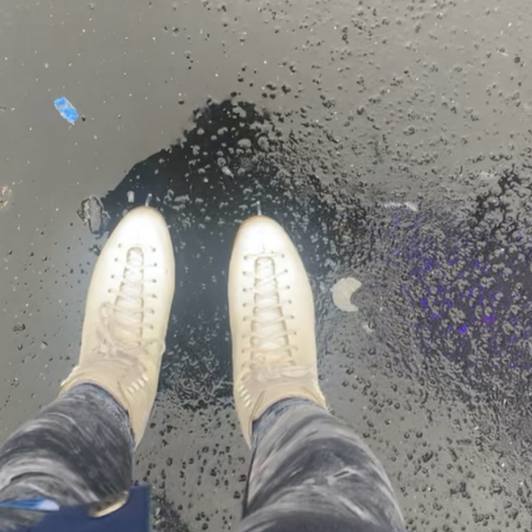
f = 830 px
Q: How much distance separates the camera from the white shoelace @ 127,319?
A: 84 centimeters
